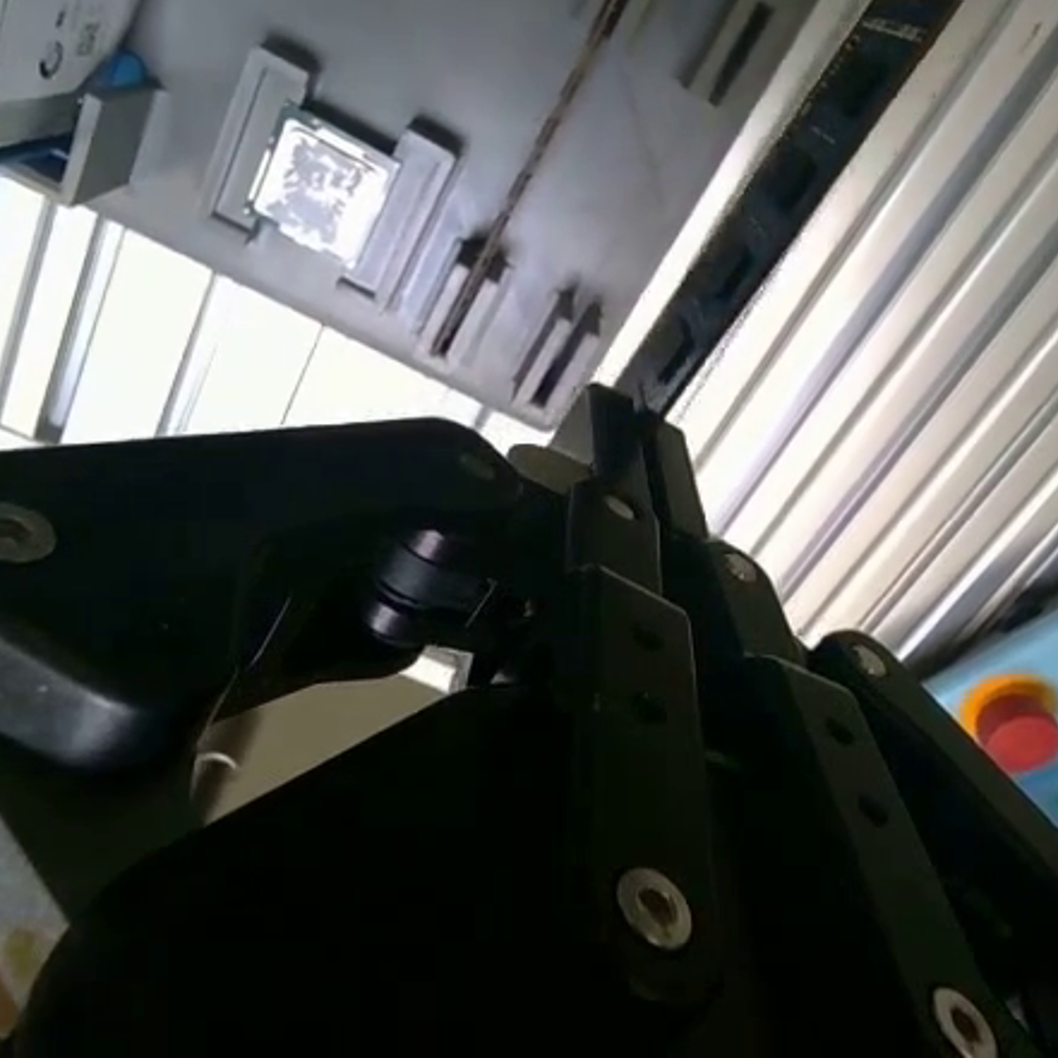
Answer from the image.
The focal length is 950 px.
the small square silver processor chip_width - 0.037 metres
